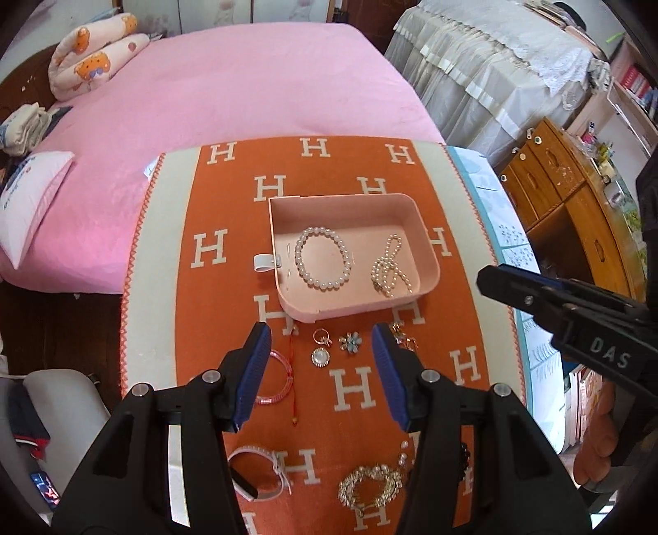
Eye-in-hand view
How far into the scene is point x=371, y=48, counting from the camera? Tell me briefly.
Roughly 98.1 centimeters from the viewpoint.
What is the distance between the camera and point x=487, y=125? Tell me briefly.
Close to 92.7 centimeters.
So how far away from us is point x=311, y=79 in this picture? Tell me briefly.
About 71.9 centimeters.
depth from camera for point x=375, y=266
Tell me briefly.
29.6 centimeters or so.
Distance from camera: which is greater, point x=379, y=130 or point x=382, y=72? Tell me briefly.
point x=382, y=72
Point x=311, y=79 is how far from point x=379, y=130? Answer in a sentence.
They're about 34.6 centimeters apart.
